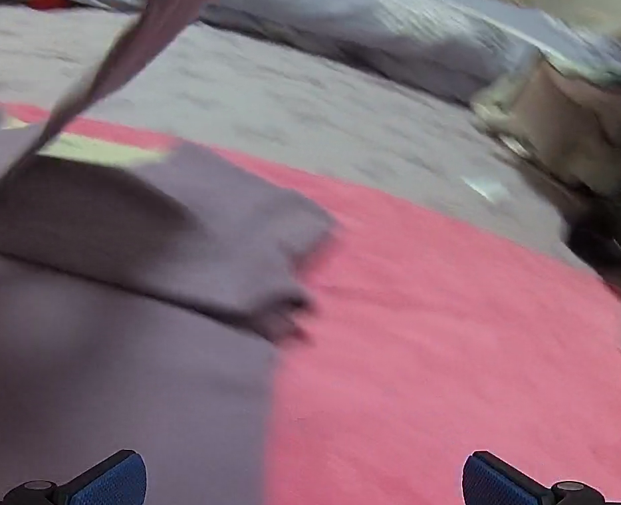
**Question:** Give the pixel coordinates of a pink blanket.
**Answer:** [459, 346]

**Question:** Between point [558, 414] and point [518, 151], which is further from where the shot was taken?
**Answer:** point [518, 151]

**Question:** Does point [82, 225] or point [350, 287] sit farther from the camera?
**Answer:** point [350, 287]

